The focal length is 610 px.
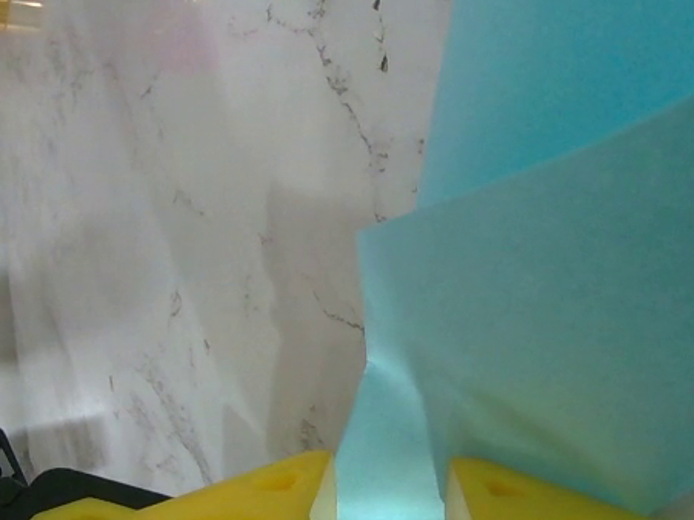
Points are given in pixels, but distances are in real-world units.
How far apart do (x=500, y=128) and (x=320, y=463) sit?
0.172ft

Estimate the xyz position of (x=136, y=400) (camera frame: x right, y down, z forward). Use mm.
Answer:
(-89, 60, 265)

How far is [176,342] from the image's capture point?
0.699ft

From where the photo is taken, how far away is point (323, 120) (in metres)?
0.120

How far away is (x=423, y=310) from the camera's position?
0.086 meters

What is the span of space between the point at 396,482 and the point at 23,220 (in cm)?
45.4

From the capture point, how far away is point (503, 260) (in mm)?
75

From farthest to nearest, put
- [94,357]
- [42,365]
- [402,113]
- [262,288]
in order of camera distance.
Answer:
[42,365], [94,357], [262,288], [402,113]

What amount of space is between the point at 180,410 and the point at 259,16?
140mm

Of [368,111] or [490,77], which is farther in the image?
[368,111]

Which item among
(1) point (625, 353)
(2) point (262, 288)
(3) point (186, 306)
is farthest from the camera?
(3) point (186, 306)

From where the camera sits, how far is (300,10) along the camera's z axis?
0.122 metres

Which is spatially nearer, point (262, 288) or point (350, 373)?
point (350, 373)

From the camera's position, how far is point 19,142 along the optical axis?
43.9cm

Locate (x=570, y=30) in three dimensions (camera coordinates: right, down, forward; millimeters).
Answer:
(27, -28, 70)

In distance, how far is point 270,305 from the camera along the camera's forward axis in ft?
0.491

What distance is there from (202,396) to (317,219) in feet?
0.319

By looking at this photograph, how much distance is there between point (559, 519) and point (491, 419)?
0.015 m

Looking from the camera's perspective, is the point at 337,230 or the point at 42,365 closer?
the point at 337,230

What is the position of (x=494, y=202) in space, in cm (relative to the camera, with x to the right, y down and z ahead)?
(1.8, -0.7, 7.4)

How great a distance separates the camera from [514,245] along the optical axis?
7.3cm

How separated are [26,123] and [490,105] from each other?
0.402 m

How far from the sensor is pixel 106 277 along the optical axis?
0.922ft
